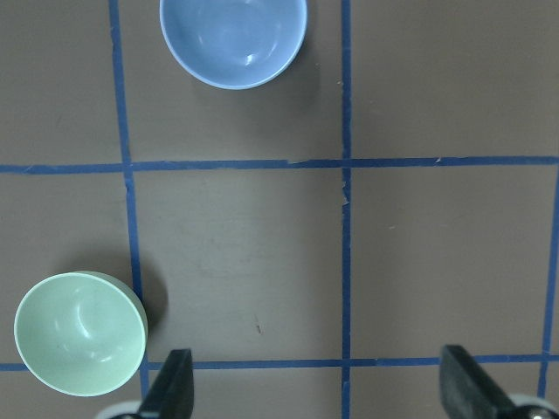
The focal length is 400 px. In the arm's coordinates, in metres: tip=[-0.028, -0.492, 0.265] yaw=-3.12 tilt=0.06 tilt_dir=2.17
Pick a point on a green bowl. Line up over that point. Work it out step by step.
Green bowl: at (80, 325)
Where the gripper would land: (285, 218)
Offset right in the image ≈ -0.238 m
Offset up in the image ≈ -0.116 m
Image right, in the arm's axes = (cos(yaw), sin(yaw)) = (cos(-3.12), sin(-3.12)) = (-1.000, -0.022)
Image up, in the arm's axes = (-sin(yaw), cos(yaw)) = (0.022, -1.000)
Move = offset right × image right + offset up × image up = -0.238 × (-1.000, -0.022) + (-0.116) × (0.022, -1.000) = (0.235, 0.121) m
Goal = tip + move = (-0.028, -0.492) + (0.235, 0.121) = (0.207, -0.371) m
Length of the move = √(0.235² + 0.121²) = 0.264 m
Lined up before moving (within 0.02 m)? 0.264 ≥ 0.02, so no
